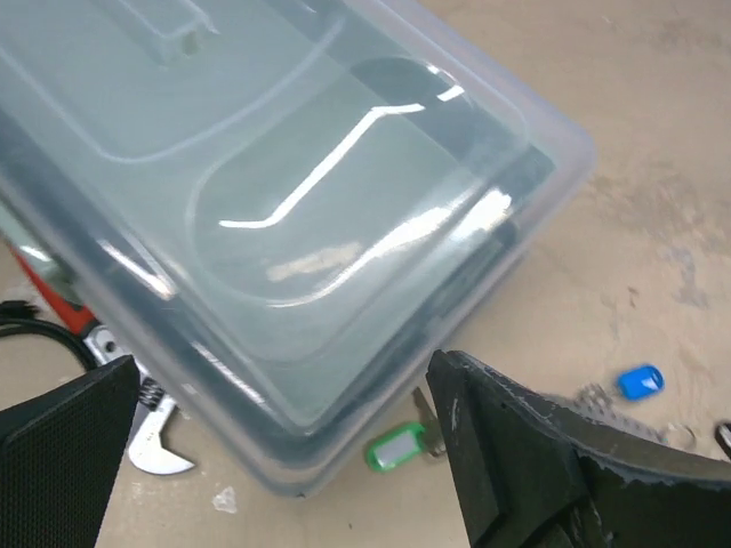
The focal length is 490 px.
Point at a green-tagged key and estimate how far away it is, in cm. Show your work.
Location: (394, 450)
Edge pixels: (368, 463), (424, 431)
Size in pixels = √((424 - 368)² + (463 - 431)²) = 64 px
Physical size ≈ 4.7 cm
Distance from the camera = focal length · physical size / size in pixels = 490 · 4.7 / 64 = 36.0 cm
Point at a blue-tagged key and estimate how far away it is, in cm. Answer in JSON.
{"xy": [640, 381], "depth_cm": 37.8}
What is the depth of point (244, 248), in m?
0.18
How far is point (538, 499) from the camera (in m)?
0.08
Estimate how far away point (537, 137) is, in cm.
20.5
